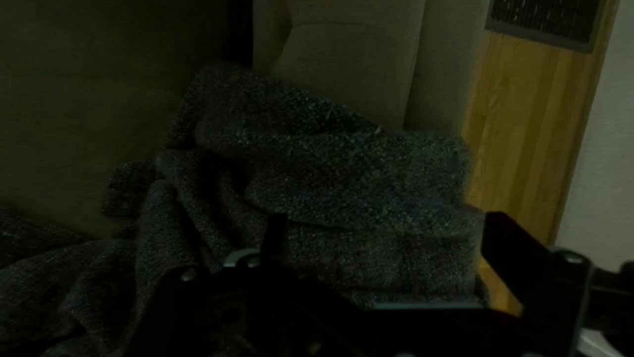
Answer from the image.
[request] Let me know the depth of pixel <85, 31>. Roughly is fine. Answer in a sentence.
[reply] I'd say 39 cm.
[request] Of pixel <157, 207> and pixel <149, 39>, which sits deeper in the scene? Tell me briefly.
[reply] Pixel <149, 39>.
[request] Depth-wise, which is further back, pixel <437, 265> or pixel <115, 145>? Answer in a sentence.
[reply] Pixel <115, 145> lies farther out.
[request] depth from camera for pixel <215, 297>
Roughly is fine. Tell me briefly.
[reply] Close to 11 cm.
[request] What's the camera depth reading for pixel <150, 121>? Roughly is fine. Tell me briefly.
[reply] 43 cm, roughly.
